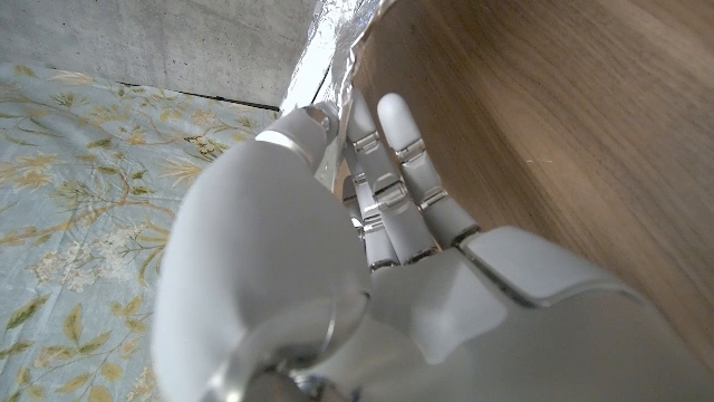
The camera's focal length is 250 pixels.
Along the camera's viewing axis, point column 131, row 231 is 19in out.
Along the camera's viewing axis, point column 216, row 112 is 32in out.
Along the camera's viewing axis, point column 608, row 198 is 8in out.
